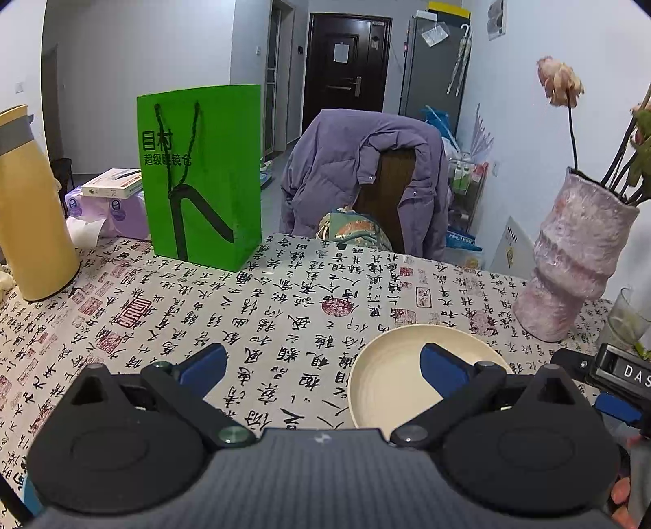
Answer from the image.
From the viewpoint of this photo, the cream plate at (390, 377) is 32.5cm away.
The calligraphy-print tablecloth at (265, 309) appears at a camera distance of 40.2cm.
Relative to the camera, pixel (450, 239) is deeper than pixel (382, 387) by 129.3cm.
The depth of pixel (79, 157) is 275.8cm.
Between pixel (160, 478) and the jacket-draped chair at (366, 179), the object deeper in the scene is the jacket-draped chair at (366, 179).
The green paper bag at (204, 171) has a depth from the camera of 38.3cm.
